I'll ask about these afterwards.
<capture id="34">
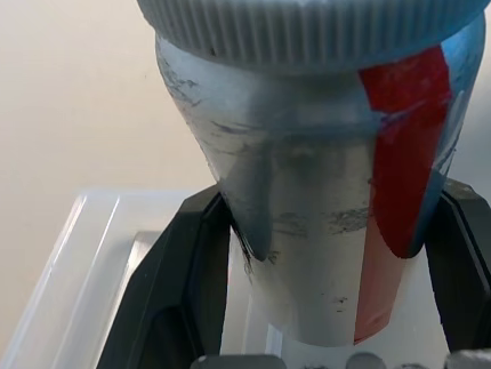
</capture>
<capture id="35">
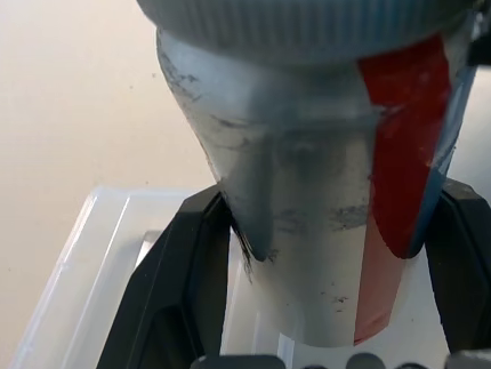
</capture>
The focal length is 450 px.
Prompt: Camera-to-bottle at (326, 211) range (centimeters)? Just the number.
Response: 9

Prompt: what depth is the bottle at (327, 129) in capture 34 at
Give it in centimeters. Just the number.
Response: 7

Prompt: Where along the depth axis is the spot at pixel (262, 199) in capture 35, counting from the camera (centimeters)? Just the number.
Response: 9

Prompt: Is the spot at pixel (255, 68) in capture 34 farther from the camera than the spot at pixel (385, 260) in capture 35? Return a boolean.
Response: False

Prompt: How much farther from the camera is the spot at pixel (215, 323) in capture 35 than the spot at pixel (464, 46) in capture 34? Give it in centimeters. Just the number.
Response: 4

